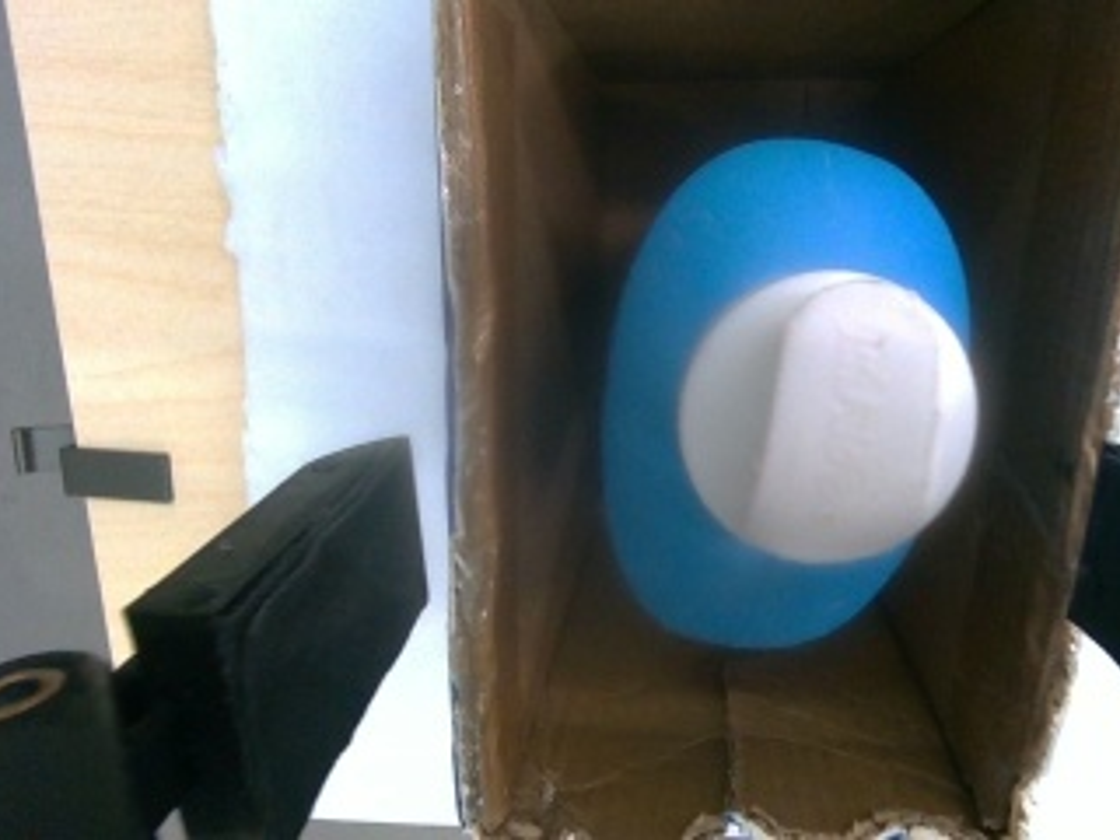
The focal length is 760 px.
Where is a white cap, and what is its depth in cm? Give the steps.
Pixel: (831, 393)
Opposite edges: (680, 416), (974, 416)
Apparent span = 974 - 680 = 294 px
True span ≈ 3.0 cm
Distance = focal length × true span / apparent span = 760 × 3.0 / 294 = 7.8 cm
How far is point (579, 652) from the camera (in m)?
0.185
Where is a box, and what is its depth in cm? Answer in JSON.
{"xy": [635, 733], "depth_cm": 15.9}
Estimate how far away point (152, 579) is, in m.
0.321
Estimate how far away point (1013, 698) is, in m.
0.127
